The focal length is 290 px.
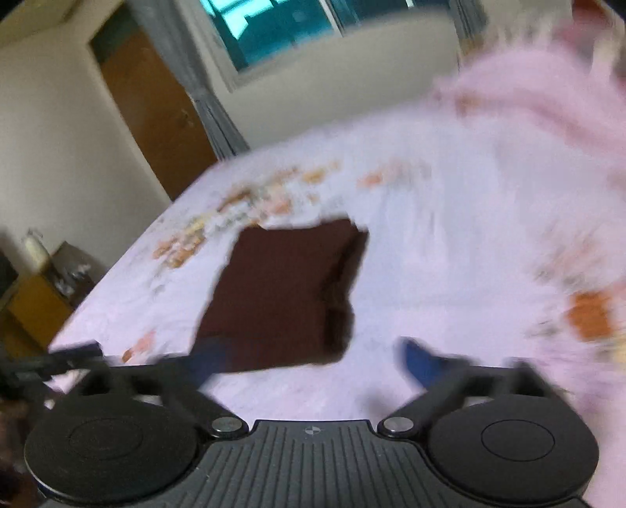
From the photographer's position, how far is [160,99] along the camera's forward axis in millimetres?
1763

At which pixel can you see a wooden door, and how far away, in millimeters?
(148, 109), 1833 millimeters

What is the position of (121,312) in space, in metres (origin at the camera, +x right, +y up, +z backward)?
(-0.440, -0.098, -0.554)

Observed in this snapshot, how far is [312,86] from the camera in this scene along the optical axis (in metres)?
1.565

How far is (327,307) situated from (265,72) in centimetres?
186.5

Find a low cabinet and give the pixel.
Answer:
(35,305)

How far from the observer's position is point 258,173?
943mm

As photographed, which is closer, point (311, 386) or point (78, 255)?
point (311, 386)

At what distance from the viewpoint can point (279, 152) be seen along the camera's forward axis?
1078 millimetres

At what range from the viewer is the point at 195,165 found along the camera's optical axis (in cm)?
211.9

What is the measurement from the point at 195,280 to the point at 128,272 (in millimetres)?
411

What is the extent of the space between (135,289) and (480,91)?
1.016 m

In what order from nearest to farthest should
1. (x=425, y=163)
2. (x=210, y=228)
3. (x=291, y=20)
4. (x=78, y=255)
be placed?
(x=425, y=163)
(x=210, y=228)
(x=291, y=20)
(x=78, y=255)

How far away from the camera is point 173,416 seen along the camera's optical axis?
54mm

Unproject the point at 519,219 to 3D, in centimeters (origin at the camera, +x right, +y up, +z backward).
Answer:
(25.7, 6.3, -29.2)

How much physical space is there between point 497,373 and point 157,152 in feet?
8.786

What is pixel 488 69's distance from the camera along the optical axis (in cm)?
51.0

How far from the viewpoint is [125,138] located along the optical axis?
2021 millimetres

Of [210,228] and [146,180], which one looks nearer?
[210,228]
